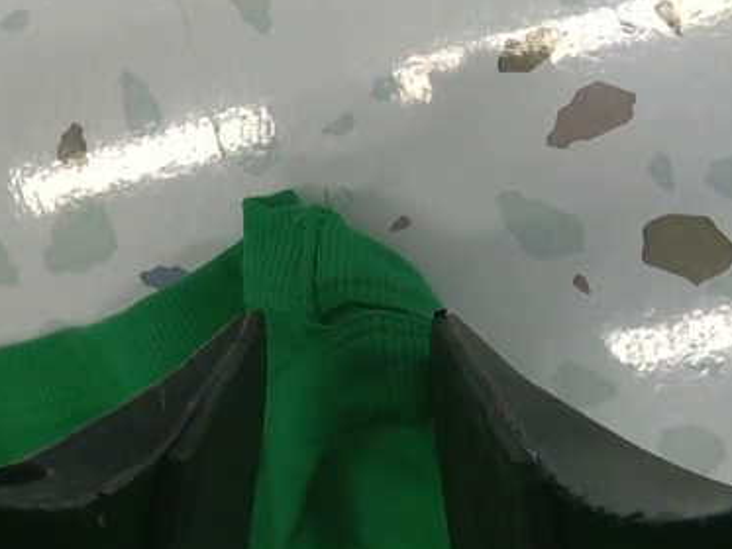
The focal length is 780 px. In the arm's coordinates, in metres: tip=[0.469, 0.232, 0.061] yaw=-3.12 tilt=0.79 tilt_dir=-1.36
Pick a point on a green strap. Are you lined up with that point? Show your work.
Green strap: at (320, 259)
Spot straight below the gripper: (361, 317)
Gap right in the picture ≈ -0.010 m
Gap up in the picture ≈ 0.011 m
Picture right, in the arm's axes = (cos(yaw), sin(yaw)) = (cos(-3.12), sin(-3.12)) = (-1.000, -0.022)
Picture up, in the arm's axes = (-sin(yaw), cos(yaw)) = (0.022, -1.000)
Move = gap right × picture right + gap up × picture up = -0.010 × (-1.000, -0.022) + 0.011 × (0.022, -1.000) = (0.010, -0.011) m
New position = tip + move = (0.469, 0.232) + (0.010, -0.011) = (0.479, 0.221) m
Distance to move = √(0.010² + (-0.011)²) = 0.015 m
Lined up (within 0.02 m)? 0.015 < 0.02, so yes
